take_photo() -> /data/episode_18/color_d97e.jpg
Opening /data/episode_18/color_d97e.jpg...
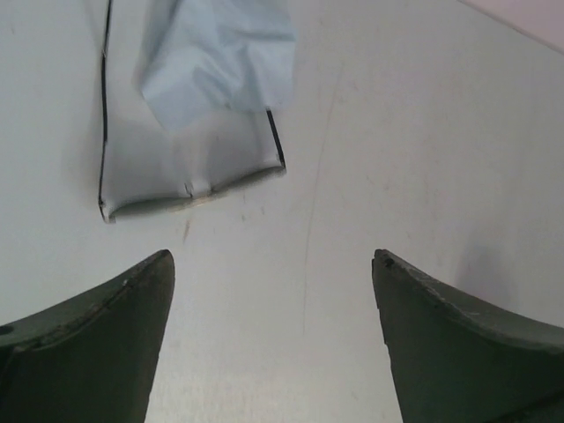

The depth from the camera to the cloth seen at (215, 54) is 296 mm.
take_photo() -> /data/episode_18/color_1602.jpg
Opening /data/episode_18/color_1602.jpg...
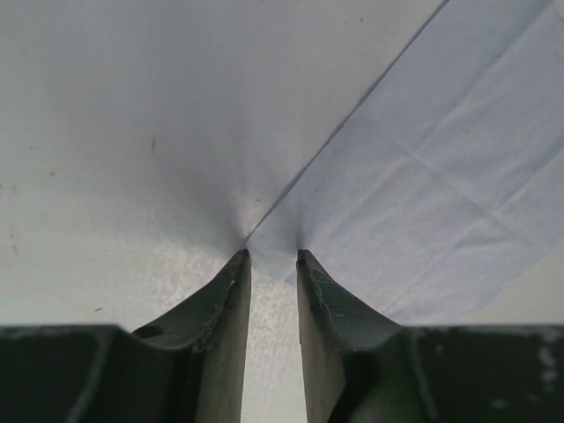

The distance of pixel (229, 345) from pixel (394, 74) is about 95 mm.
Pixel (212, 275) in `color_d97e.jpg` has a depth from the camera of 329 mm.
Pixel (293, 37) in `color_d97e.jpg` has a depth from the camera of 291 mm.
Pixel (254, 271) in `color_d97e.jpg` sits 344 mm from the camera.
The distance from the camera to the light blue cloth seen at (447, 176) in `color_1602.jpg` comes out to 149 mm.
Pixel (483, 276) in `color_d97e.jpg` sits 461 mm from the camera.
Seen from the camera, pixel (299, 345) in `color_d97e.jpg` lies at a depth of 376 mm.
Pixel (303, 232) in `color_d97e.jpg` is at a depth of 356 mm.
